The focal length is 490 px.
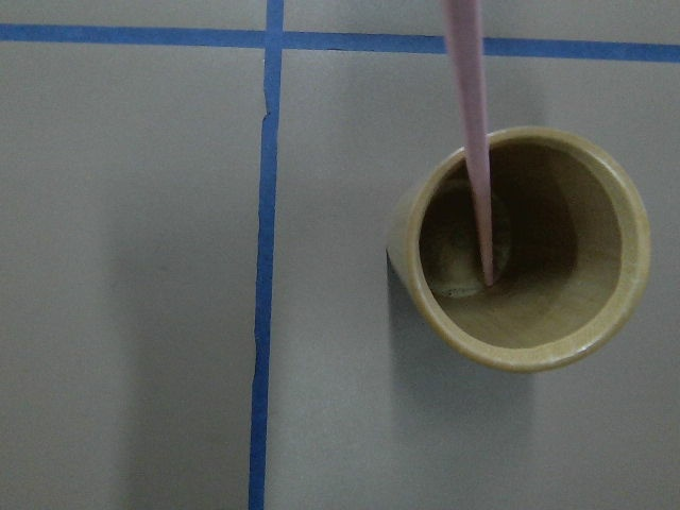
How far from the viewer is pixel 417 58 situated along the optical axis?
0.940 feet

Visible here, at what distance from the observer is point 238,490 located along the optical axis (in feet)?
1.00

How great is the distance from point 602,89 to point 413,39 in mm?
113

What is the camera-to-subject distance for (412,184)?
29.0cm

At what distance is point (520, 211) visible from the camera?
0.27 meters

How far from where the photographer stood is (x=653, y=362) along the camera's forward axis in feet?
0.95

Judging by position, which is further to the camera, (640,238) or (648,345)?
(648,345)

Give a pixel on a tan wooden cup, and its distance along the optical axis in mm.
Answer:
(522,249), 269 mm

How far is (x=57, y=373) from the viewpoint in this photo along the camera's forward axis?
0.30 m

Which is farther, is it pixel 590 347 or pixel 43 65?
pixel 43 65

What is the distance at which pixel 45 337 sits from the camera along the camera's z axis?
0.30 meters

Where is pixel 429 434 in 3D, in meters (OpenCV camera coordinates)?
(0.054, 0.110, 0.298)

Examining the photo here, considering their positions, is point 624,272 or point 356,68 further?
point 356,68

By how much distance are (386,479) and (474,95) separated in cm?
24.7

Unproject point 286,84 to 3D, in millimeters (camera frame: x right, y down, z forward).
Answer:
(-32, -100, 290)

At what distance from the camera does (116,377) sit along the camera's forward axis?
0.992ft

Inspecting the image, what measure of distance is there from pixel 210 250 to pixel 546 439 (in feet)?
0.76

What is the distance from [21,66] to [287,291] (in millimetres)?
209
